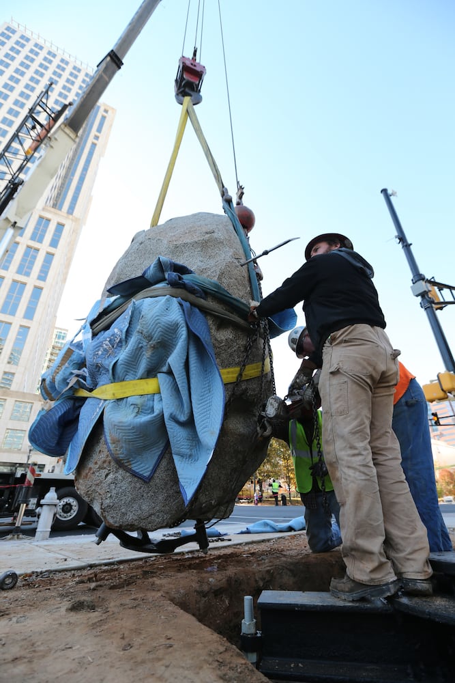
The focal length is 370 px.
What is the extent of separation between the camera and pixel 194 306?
2564 millimetres

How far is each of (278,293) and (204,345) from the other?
2.01 feet

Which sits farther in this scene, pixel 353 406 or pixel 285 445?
pixel 285 445

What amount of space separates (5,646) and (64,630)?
0.22 meters

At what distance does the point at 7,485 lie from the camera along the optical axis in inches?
308

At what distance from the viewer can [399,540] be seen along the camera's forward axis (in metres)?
1.85

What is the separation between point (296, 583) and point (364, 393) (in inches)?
69.3

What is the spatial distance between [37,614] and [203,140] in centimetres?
406

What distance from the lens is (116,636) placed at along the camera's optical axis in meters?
1.42

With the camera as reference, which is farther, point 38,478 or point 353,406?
point 38,478

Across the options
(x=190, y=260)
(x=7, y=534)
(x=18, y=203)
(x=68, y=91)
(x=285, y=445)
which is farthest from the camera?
(x=68, y=91)

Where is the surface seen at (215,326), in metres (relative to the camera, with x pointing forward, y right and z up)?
(2.64, -0.09, 0.11)

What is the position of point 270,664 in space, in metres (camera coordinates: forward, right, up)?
(1.60, 0.19, -1.41)

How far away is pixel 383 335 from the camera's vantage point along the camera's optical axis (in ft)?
7.53

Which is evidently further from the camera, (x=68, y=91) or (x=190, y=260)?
(x=68, y=91)

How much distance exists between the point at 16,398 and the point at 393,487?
29307 millimetres

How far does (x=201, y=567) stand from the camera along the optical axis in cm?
282

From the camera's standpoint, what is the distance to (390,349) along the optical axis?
2223 mm

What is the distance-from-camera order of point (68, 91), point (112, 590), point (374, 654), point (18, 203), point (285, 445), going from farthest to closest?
1. point (68, 91)
2. point (285, 445)
3. point (18, 203)
4. point (112, 590)
5. point (374, 654)

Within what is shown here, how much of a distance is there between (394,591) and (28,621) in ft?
5.39

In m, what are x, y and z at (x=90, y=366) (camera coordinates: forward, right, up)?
(2.62, -0.98, -0.18)

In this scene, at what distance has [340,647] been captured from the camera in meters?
1.58

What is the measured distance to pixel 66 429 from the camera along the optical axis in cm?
263
